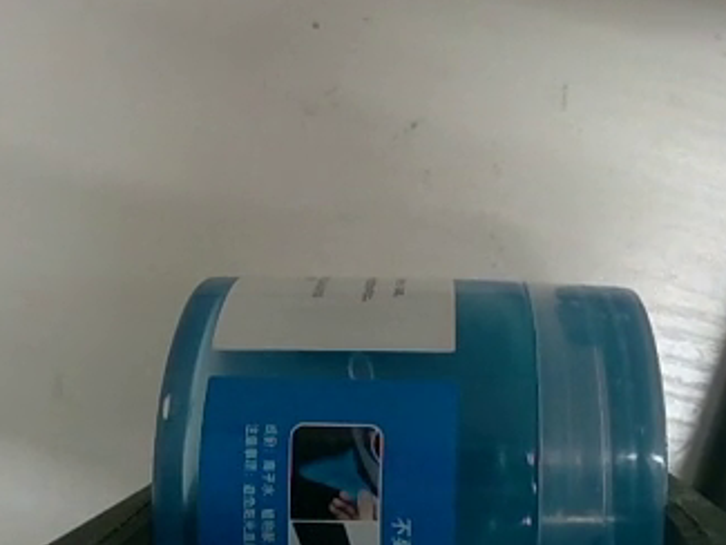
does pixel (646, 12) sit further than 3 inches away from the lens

yes

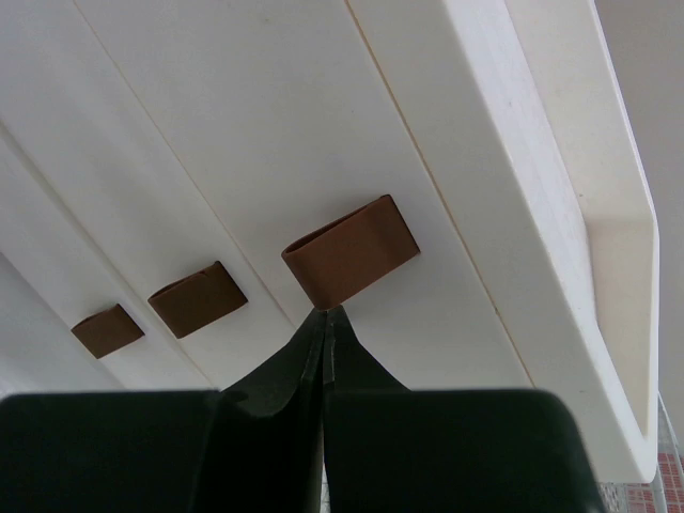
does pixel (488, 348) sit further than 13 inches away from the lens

no

